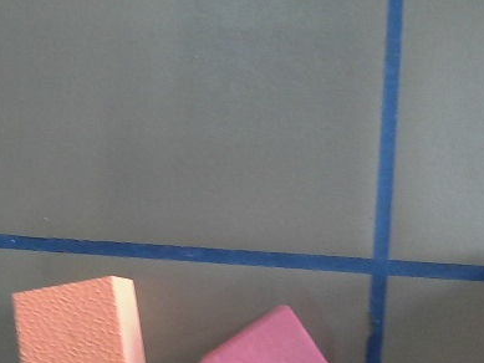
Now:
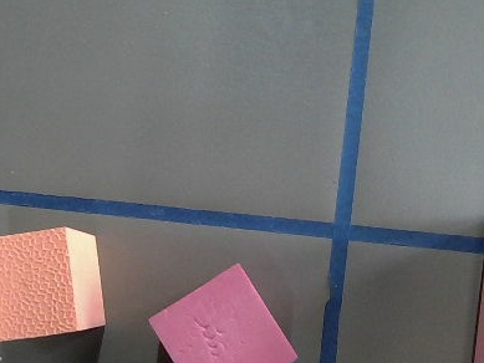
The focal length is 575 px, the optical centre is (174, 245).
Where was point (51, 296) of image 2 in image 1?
[99, 346]
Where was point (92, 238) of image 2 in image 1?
[131, 282]
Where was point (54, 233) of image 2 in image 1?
[100, 282]
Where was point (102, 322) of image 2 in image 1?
out of view
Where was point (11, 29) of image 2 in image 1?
[39, 75]
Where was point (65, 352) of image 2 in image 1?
out of view
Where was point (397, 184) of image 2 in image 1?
[432, 219]
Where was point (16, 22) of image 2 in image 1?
[44, 69]
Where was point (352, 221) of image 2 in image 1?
[390, 256]
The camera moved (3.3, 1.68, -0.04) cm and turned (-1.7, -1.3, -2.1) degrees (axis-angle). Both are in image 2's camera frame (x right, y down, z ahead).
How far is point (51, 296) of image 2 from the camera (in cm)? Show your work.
In image 1: (99, 346)
Lens distortion: small
Corrected for the turn = (99, 346) rotated by (1.7, 1.3, 2.1) degrees = (109, 326)
Disparity in x = 109 − 51 = 58 px
Pixels from centre = 109 − 174 = -65 px
Depth = (focal length × move right − pixels from centre × move ahead) / disparity = (575 × 3.3 − (-65) × (-0.04)) / 58 = (1897.5 − 2.6) / 58 = 1894.9 / 58 = 32.7 cm
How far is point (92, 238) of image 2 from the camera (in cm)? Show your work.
In image 1: (131, 282)
Lens distortion: small
Corrected for the turn = (131, 282) rotated by (1.7, 1.3, 2.1) degrees = (143, 264)
Disparity in x = 143 − 92 = 51 px
Pixels from centre = 143 − 174 = -31 px
Depth = (focal length × move right − pixels from centre × move ahead) / disparity = (575 × 3.3 − (-31) × (-0.04)) / 51 = (1897.5 − 1.24) / 51 = 1896.26 / 51 = 37.2 cm
